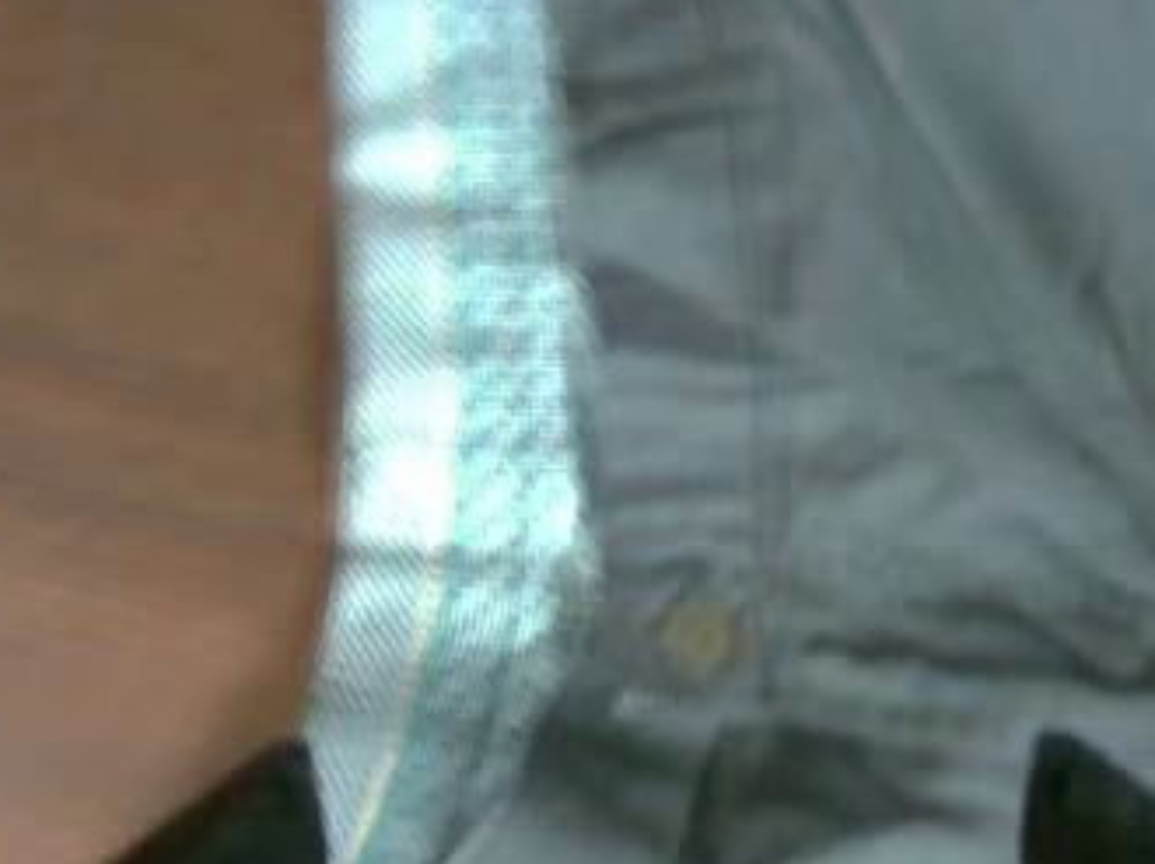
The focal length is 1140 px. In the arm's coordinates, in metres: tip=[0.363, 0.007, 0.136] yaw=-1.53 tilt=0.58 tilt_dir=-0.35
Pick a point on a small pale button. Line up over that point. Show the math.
Small pale button: at (698, 634)
Going straight down, the gripper lands at: (507, 606)
Offset right in the picture ≈ 0.041 m
Offset up in the picture ≈ -0.007 m
Picture right, in the arm's axes = (cos(yaw), sin(yaw)) = (cos(-1.53), sin(-1.53)) = (0.041, -0.999)
Picture up, in the arm's axes = (-sin(yaw), cos(yaw)) = (0.999, 0.041)
Move = offset right × picture right + offset up × picture up = 0.041 × (0.041, -0.999) + (-0.007) × (0.999, 0.041) = (-0.005, -0.041) m
Target = tip + move = (0.363, 0.007) + (-0.005, -0.041) = (0.358, -0.034) m
Length of the move = √((-0.005)² + (-0.041)²) = 0.041 m
Lined up to begin with (within 0.02 m)? 0.041 ≥ 0.02, so no
